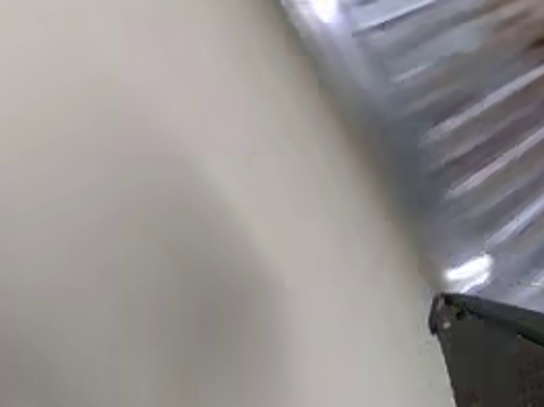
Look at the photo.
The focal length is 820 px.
<question>How far is the point at (478,127) from where the picture was taken? I need it in millimeters. Digits only.</question>
<answer>182</answer>
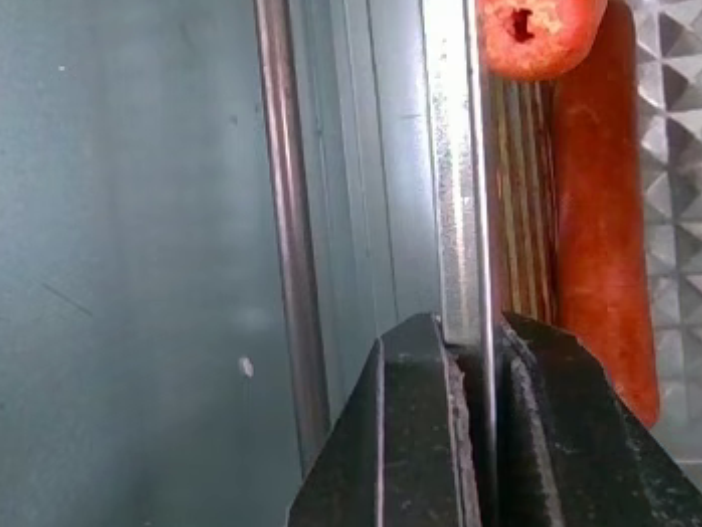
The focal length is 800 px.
<question>How far is the point at (501,513) from where the picture was taken? I need it in millimeters. Digits only.</question>
<answer>74</answer>
